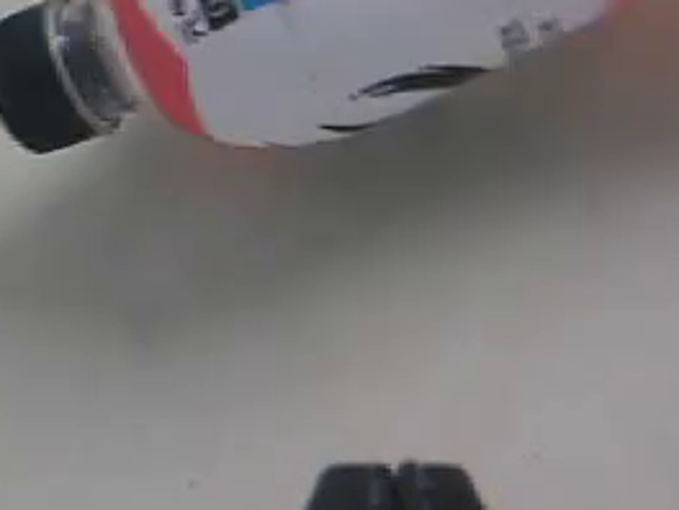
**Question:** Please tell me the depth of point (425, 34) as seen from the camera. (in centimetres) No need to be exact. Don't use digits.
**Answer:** Twenty-three centimetres

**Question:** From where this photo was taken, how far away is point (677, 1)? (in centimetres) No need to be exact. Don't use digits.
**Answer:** Twenty-seven centimetres

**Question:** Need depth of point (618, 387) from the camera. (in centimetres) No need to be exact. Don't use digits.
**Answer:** Twenty-six centimetres

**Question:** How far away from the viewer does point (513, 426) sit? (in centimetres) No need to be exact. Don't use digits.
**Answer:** Twenty-six centimetres

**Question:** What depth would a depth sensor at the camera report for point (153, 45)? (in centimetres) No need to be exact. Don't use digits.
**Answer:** Twenty-four centimetres

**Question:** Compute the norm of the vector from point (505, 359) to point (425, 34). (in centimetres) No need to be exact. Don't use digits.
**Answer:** Seven centimetres

